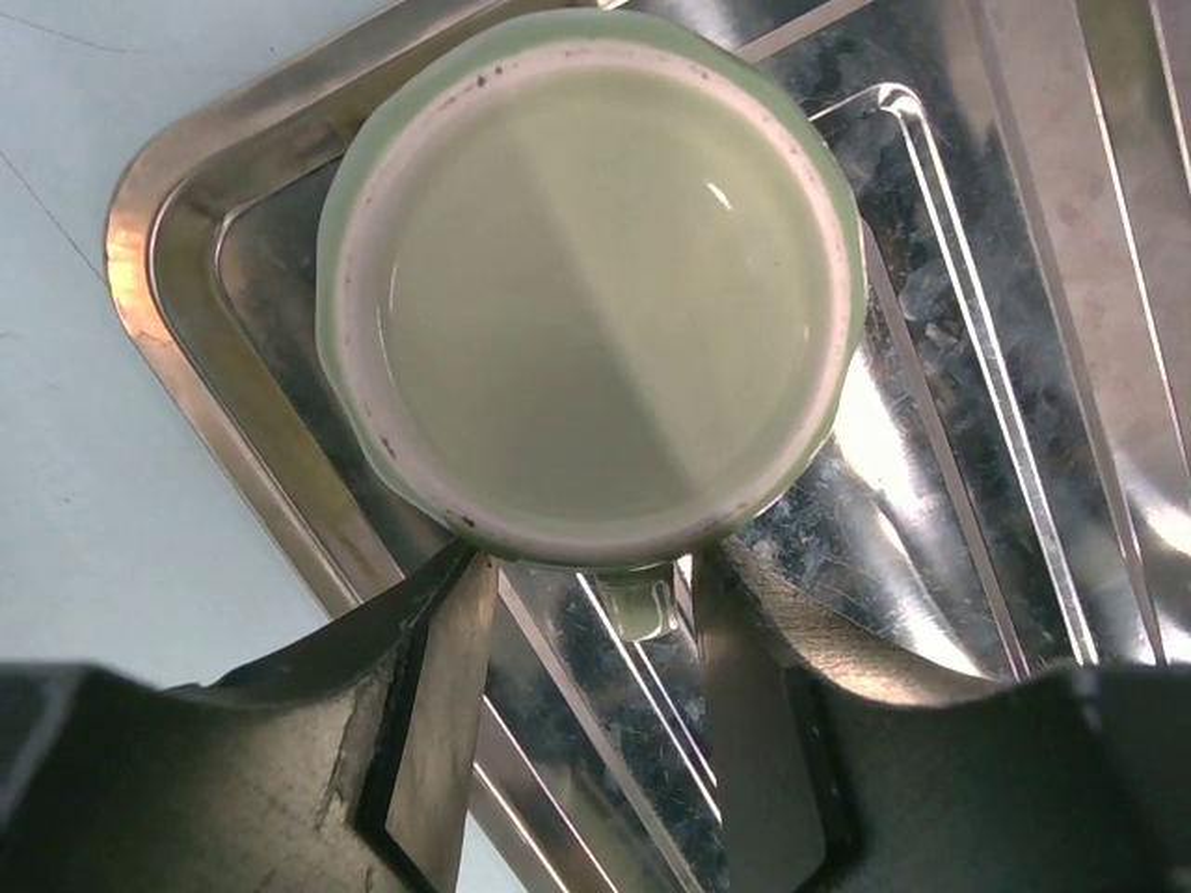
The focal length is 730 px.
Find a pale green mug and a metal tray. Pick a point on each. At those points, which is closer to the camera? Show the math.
Pale green mug: at (596, 279), depth: about 10.5 cm
Metal tray: at (1043, 373), depth: about 20.5 cm
Compare the depths: 10.5 < 20.5
Closer: pale green mug
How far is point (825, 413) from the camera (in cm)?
11.2
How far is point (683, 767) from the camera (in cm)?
23.3
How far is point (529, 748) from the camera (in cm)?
22.6
